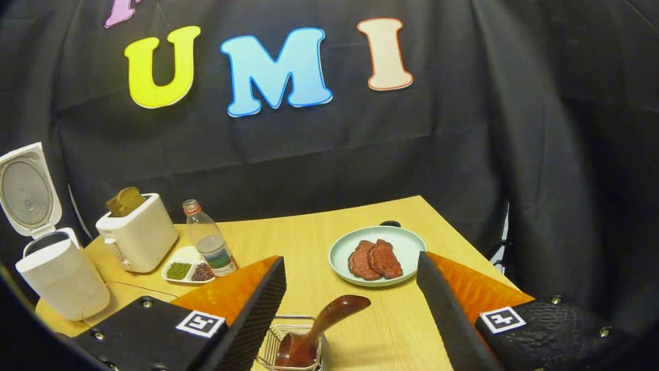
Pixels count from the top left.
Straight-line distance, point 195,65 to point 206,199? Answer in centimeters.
55.4
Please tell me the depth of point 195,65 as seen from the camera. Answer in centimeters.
73.1
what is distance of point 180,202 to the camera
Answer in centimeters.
88.0
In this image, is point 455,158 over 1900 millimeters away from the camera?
No
